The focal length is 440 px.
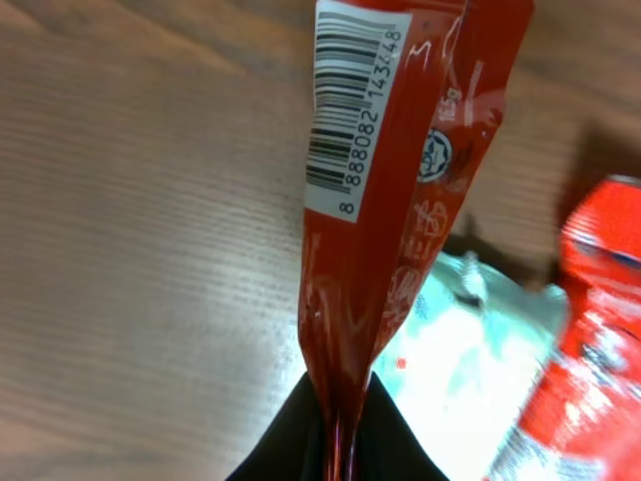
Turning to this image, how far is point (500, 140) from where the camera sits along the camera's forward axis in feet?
0.541

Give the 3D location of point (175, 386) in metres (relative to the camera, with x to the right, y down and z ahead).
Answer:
(-0.066, 0.067, 0.201)

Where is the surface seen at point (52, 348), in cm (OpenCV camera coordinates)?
(-12.1, 4.9, 19.9)

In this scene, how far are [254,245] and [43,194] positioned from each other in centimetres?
8.9

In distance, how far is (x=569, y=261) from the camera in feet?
0.513

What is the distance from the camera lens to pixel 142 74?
16.6 centimetres

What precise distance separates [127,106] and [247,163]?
0.166 feet

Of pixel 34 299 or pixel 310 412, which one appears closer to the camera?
pixel 310 412

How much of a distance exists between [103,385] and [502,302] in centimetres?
17.9

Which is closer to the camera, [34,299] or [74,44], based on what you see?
[74,44]

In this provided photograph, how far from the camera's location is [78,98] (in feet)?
0.556

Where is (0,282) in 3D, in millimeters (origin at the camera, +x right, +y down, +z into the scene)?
(-139, 18, 192)

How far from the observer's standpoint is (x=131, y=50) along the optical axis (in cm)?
16.4

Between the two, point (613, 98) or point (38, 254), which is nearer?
point (613, 98)

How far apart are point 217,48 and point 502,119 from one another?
11.0cm

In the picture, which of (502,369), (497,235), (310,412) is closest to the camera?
(310,412)

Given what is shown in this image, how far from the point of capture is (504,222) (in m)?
0.173

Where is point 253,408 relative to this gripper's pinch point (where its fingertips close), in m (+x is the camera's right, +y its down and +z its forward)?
(-0.033, 0.044, 0.107)

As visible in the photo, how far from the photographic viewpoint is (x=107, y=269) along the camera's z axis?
0.615 feet

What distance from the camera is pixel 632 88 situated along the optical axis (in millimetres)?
157

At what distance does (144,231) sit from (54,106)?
59 mm

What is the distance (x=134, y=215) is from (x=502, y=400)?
0.528 feet

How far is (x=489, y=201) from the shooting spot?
0.171 m

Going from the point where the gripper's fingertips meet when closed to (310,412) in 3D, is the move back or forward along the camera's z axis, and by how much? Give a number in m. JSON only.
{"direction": "back", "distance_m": 0.019}

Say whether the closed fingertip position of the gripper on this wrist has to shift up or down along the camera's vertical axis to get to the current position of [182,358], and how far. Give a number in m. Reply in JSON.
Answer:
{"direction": "down", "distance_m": 0.019}

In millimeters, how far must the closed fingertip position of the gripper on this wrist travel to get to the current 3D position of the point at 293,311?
94

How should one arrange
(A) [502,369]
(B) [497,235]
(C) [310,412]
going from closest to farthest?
(C) [310,412]
(A) [502,369]
(B) [497,235]
